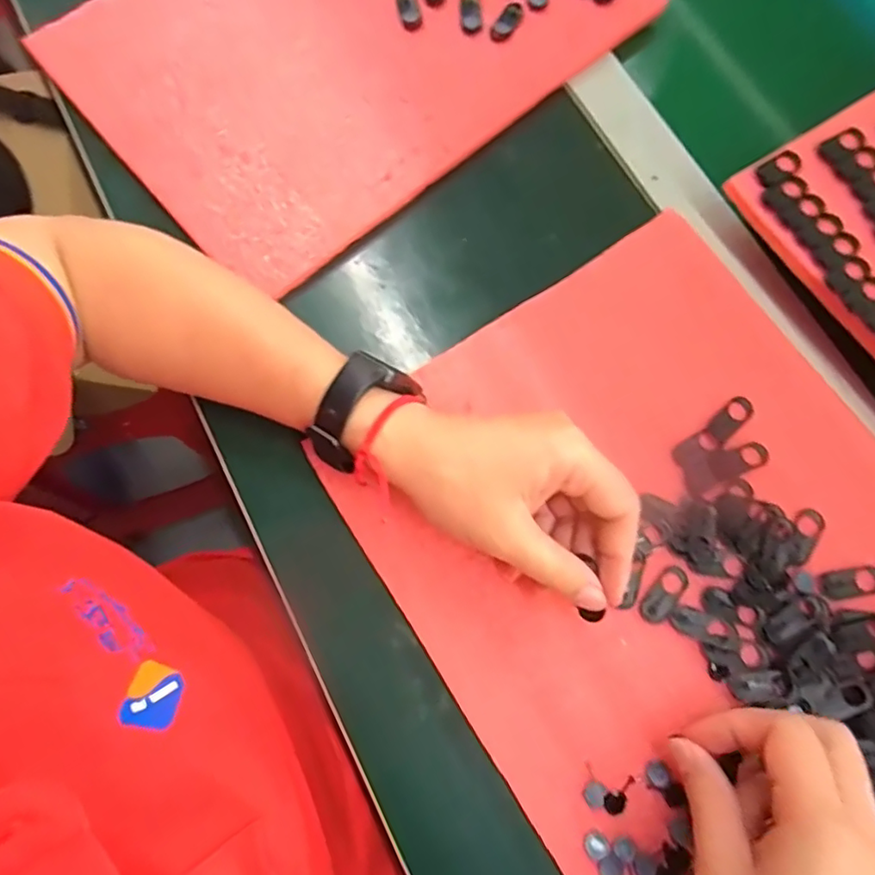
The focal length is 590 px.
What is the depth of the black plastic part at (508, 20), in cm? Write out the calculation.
Edge pixels: (520, 4), (494, 41)
Real size: about 3.0 cm
Size in the image = sqrt((520 - 494)^2 + (41 - 4)^2) = 45 px
Depth = focal length * real size / size in the image = 590 * 3.0 / 45 = 39.3 cm
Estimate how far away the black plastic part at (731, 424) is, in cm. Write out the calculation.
Edge pixels: (748, 399), (710, 439)
Real size: about 3.0 cm
Size in the image = sqrt((748 - 710)^2 + (439 - 399)^2) = 55 px
Depth = focal length * real size / size in the image = 590 * 3.0 / 55 = 32.2 cm
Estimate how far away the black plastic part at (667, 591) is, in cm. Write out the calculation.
Edge pixels: (681, 568), (647, 621)
Real size: about 3.2 cm
Size in the image = sqrt((681 - 647)^2 + (621 - 568)^2) = 63 px
Depth = focal length * real size / size in the image = 590 * 3.2 / 63 = 30.0 cm
